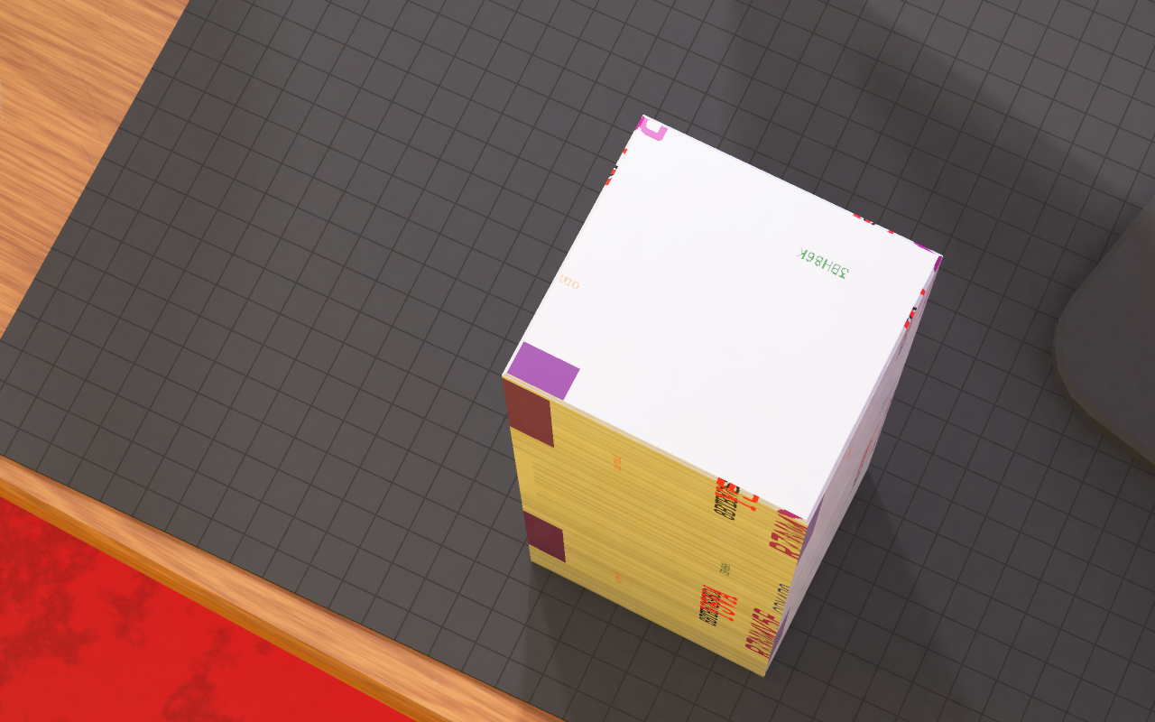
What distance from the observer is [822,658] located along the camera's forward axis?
0.742 m

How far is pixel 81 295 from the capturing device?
2.548 feet

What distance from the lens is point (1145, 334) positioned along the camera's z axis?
2.485 ft

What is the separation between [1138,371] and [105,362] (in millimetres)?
297

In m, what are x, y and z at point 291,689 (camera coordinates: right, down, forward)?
(-0.171, 0.196, 1.586)

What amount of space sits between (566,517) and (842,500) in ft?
0.236

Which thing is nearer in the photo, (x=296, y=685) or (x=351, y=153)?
(x=351, y=153)

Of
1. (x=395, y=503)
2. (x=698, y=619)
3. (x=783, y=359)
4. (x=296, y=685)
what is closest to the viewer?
(x=783, y=359)

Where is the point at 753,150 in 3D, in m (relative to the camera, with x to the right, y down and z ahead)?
(0.052, -0.062, 0.786)

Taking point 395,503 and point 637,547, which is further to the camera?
point 395,503

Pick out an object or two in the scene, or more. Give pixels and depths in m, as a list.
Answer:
- box (707, 390): 0.569 m

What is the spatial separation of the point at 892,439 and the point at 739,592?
4.80 inches

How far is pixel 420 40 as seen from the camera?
79.8 centimetres

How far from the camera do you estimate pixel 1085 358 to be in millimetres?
756

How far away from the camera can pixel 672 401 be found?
56.9 cm

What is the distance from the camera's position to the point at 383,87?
31.25 inches

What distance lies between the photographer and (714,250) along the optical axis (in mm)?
578

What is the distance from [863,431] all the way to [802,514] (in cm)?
5.7
